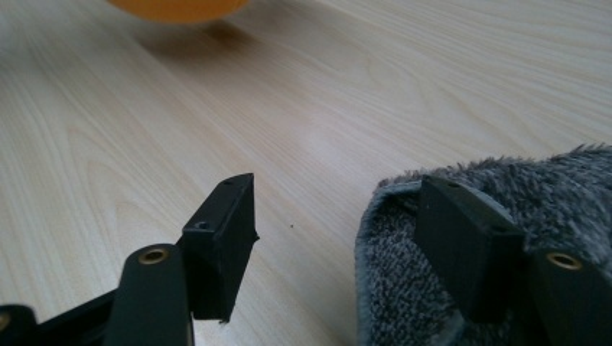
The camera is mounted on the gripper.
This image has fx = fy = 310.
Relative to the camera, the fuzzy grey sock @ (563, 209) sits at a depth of 8.9cm.
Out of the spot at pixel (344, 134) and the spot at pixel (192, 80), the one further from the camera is the spot at pixel (192, 80).
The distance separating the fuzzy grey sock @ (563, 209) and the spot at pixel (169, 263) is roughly 10.5cm.
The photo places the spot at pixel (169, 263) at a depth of 6.4cm.
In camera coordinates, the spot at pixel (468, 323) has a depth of 7.7cm.
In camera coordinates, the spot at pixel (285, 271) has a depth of 14.0cm.
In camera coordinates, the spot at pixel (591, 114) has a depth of 17.3cm.
